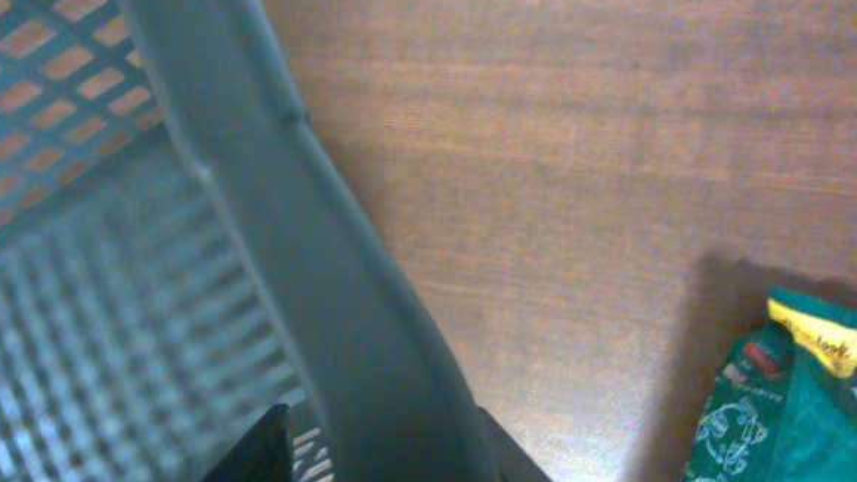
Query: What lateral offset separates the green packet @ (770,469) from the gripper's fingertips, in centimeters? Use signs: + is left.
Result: -19
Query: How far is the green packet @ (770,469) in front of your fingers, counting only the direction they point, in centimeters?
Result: 10
